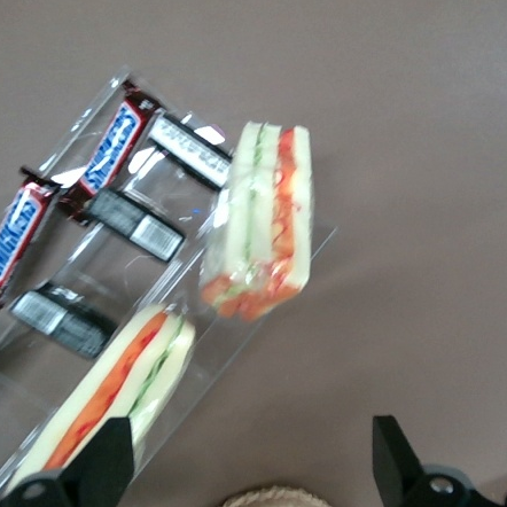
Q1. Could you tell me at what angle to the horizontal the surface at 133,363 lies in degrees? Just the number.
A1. 38

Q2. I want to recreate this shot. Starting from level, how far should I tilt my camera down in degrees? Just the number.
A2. 83

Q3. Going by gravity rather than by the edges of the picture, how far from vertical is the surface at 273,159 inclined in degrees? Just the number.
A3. 41

